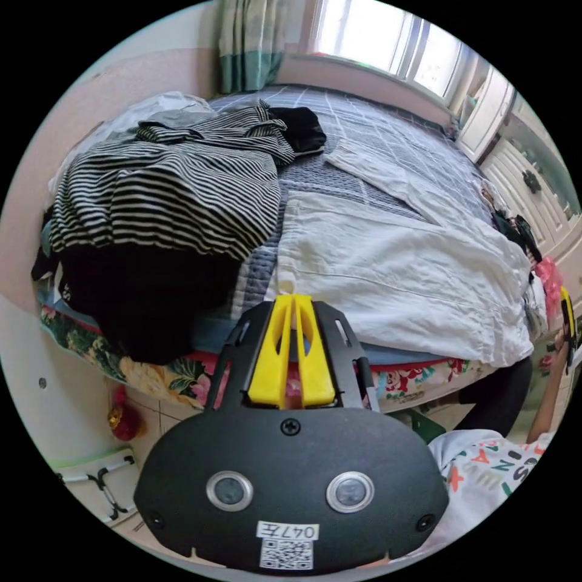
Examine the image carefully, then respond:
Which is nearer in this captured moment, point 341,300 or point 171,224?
point 171,224

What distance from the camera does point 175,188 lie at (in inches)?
3.34

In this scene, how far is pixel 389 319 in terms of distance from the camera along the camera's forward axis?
186mm

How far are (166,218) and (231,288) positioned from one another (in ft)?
0.30

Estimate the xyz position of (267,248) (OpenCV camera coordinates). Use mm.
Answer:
(-33, -59, 209)

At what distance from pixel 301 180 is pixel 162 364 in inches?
13.46

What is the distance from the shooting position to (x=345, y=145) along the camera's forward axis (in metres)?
0.35

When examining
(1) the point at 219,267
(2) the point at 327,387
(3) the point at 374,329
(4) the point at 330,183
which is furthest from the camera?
(4) the point at 330,183

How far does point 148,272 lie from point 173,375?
12.7 centimetres

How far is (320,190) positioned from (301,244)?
0.14 m

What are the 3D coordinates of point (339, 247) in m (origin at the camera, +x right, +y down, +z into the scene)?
(0.063, -0.064, 0.218)

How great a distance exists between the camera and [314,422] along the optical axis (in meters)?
0.05

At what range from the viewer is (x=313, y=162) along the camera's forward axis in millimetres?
300

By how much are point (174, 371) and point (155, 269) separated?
0.12 meters

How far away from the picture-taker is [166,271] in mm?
106

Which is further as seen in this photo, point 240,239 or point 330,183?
point 330,183

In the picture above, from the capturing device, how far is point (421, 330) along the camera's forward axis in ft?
0.63

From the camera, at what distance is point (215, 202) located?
0.343ft

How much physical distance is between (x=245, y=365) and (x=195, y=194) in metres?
0.11

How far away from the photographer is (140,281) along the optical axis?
0.10 meters

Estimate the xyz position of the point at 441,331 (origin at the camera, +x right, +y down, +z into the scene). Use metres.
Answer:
(0.222, 0.055, 0.195)

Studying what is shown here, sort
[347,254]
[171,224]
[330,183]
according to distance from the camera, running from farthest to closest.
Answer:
1. [330,183]
2. [347,254]
3. [171,224]

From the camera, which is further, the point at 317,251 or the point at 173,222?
the point at 317,251
